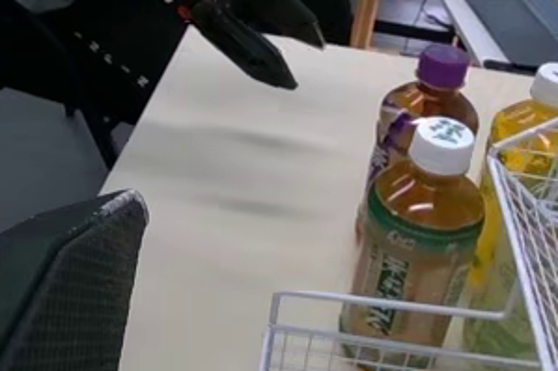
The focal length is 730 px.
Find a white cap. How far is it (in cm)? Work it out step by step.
Location: (443, 142)
Opposite edges: (414, 139), (472, 154)
Apparent span = √((472 − 414)² + (154 − 139)²) = 60 px
True span ≈ 2.9 cm
Depth = focal length × true span / apparent span = 730 × 2.9 / 60 = 35.3 cm
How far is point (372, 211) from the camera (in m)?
0.372
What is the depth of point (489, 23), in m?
1.225
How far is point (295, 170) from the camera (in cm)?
56.4
